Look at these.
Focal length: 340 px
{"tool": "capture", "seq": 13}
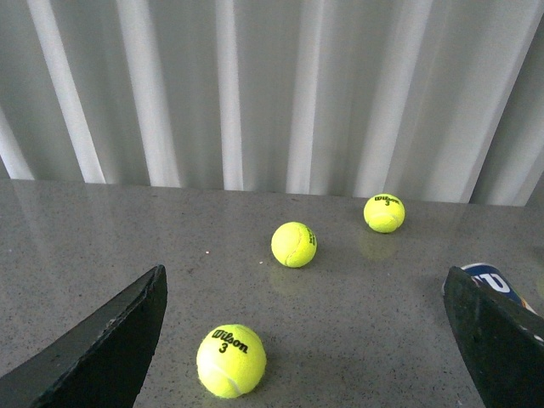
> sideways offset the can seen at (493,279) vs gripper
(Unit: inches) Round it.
10 in right, approximately.
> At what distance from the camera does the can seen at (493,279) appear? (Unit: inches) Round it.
16 in, roughly.
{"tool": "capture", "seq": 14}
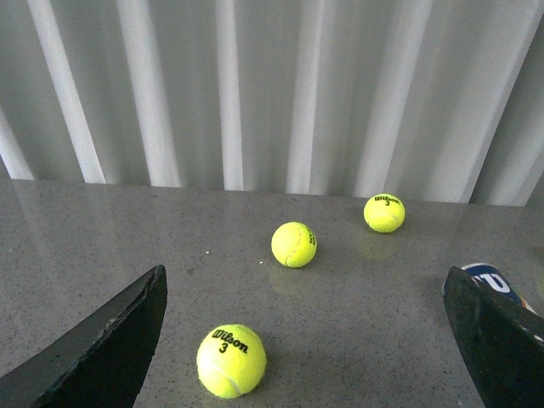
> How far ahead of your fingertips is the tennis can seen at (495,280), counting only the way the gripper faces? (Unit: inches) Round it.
I'd say 9 in.
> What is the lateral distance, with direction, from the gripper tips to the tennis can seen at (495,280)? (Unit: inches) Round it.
10 in right, more or less.
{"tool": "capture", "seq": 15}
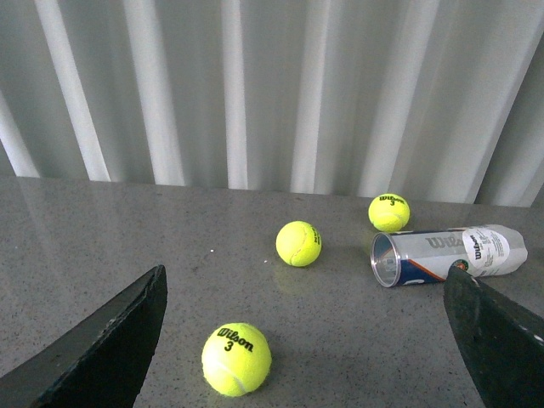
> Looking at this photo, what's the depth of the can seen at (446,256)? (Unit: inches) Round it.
I'd say 18 in.
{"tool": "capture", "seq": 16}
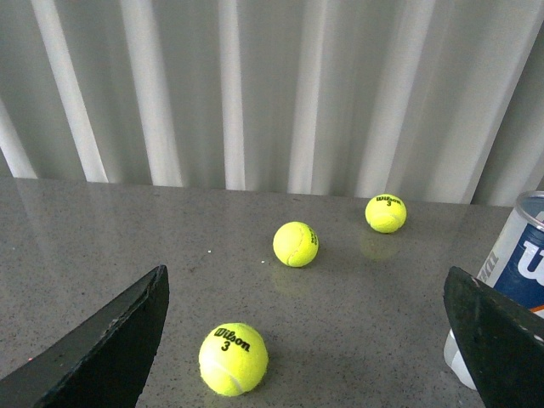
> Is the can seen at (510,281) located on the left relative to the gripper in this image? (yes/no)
no
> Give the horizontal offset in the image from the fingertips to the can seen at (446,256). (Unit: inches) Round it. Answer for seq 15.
9 in right, approximately.
